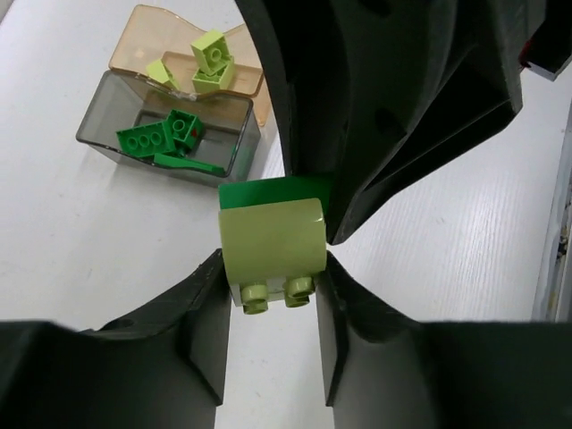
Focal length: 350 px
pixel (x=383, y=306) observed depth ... 0.087 metres
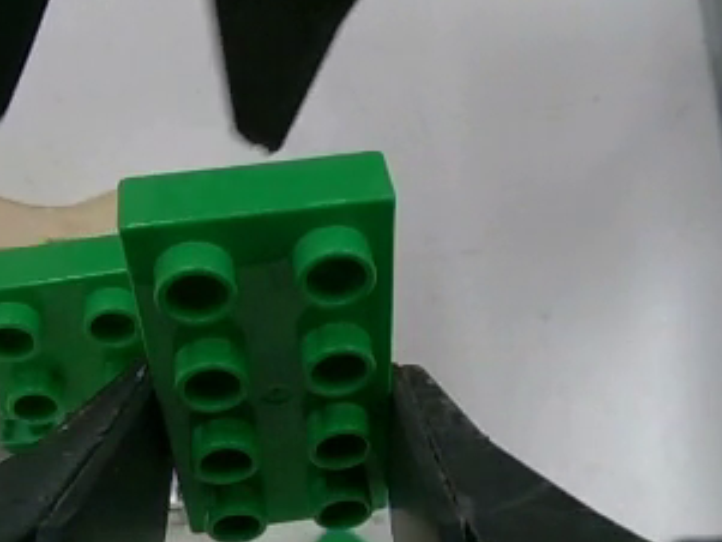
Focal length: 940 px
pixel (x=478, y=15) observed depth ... 0.602 metres
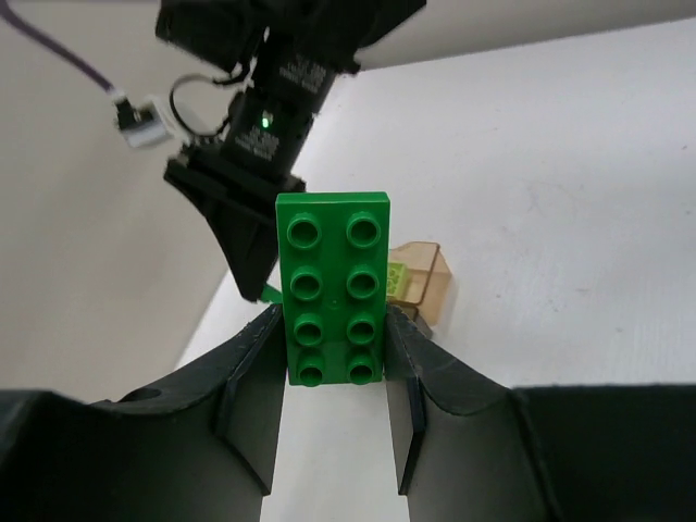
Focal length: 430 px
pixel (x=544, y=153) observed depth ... 0.560 metres
